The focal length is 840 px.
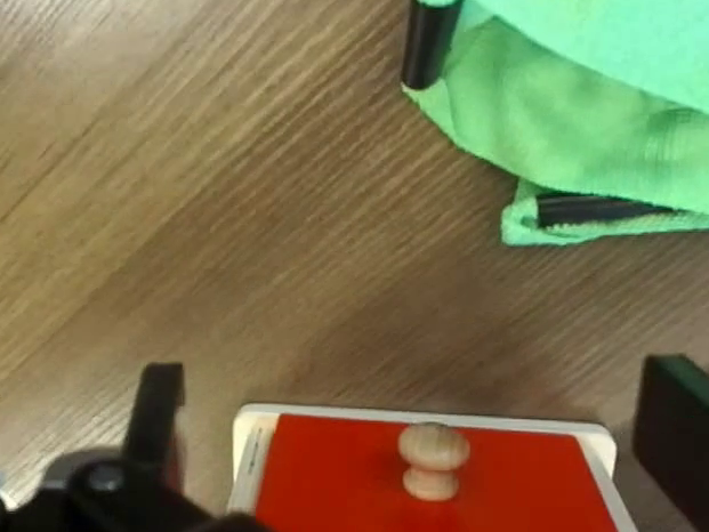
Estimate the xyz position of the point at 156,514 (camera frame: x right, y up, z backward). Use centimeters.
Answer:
(-2.5, -3.1, -10.2)

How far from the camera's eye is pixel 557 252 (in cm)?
32.3

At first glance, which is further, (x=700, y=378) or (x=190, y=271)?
(x=190, y=271)

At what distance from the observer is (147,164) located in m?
0.325

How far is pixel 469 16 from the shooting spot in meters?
0.280

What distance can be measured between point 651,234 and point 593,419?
0.078 metres

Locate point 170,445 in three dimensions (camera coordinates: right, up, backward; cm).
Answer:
(-2.8, -2.7, -12.5)

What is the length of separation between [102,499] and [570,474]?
23.2 centimetres

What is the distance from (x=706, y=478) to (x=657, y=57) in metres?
0.151

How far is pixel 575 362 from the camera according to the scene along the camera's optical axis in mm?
335

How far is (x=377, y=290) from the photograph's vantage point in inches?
13.12

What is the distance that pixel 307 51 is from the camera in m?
0.312

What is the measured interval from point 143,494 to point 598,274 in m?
0.250

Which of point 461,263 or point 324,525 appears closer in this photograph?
point 324,525

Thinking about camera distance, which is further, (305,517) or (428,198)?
(428,198)

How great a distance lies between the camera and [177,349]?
0.346 meters

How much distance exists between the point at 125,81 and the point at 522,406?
0.663 feet

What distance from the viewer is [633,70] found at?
0.255 metres

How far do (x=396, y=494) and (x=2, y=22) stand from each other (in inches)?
8.95

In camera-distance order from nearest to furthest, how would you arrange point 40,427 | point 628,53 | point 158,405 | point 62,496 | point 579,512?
1. point 62,496
2. point 158,405
3. point 628,53
4. point 579,512
5. point 40,427

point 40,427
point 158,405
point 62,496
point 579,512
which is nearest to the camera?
point 62,496

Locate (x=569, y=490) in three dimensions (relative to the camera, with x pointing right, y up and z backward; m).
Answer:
(0.074, -0.078, -0.297)

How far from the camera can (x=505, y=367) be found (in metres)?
0.338
